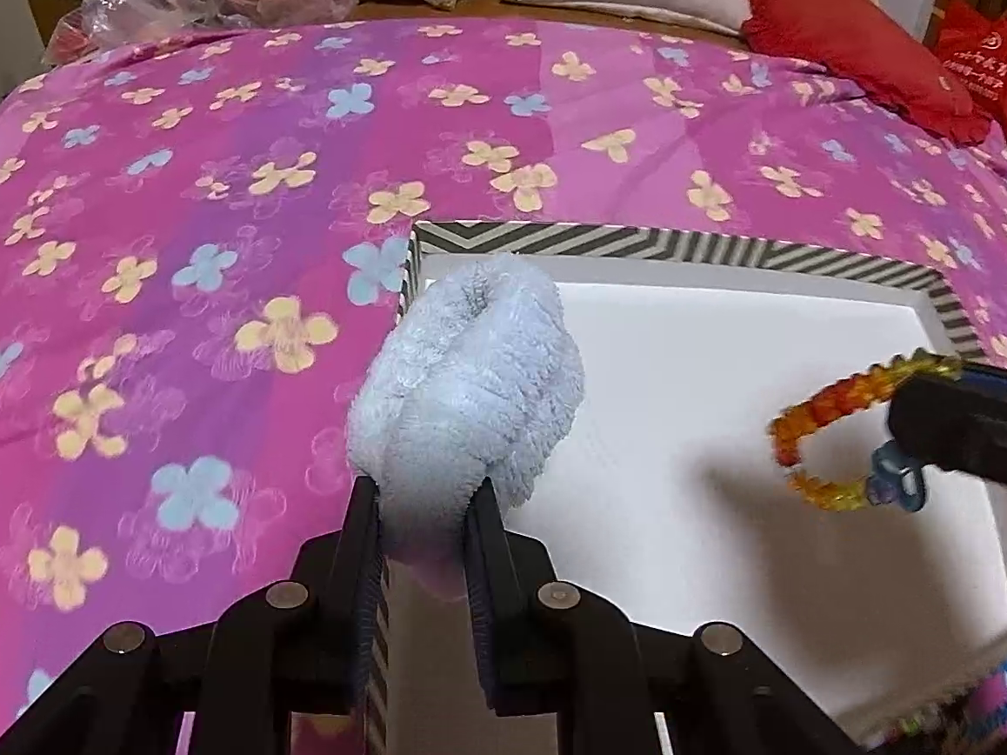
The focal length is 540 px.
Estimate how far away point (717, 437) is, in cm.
20.2
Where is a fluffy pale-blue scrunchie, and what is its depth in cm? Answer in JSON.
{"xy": [476, 386], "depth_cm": 11.5}
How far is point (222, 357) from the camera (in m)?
0.240
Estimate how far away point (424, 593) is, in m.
0.173
